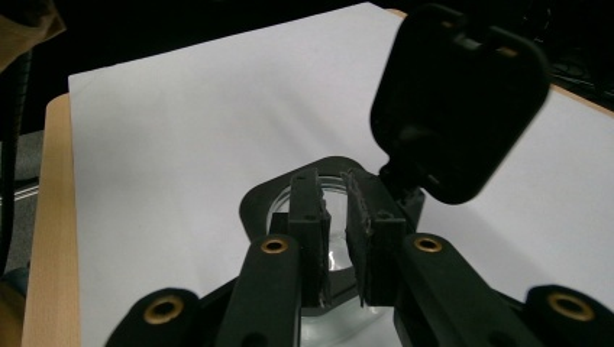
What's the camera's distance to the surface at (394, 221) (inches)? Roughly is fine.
~3 inches
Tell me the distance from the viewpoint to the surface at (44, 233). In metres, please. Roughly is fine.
~0.25 metres
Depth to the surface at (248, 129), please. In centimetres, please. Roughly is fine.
~33 centimetres
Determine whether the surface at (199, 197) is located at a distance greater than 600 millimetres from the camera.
no
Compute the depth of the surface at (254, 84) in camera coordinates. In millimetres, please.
~389 millimetres
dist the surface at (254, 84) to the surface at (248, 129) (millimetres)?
~86 millimetres
